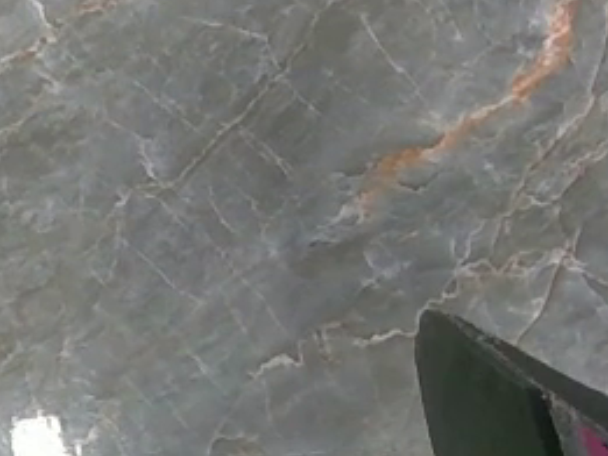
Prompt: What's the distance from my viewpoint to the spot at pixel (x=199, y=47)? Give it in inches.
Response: The camera is 11 in from the spot at pixel (x=199, y=47).

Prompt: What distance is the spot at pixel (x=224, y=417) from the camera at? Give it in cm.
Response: The camera is 27 cm from the spot at pixel (x=224, y=417).

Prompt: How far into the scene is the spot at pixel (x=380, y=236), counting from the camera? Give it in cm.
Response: That's 27 cm.

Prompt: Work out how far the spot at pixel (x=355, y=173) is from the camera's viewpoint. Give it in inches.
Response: Close to 11 in.

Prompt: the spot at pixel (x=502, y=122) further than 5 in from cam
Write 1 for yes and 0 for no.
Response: 1

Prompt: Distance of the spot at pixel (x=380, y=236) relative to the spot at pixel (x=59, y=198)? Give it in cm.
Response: 10 cm

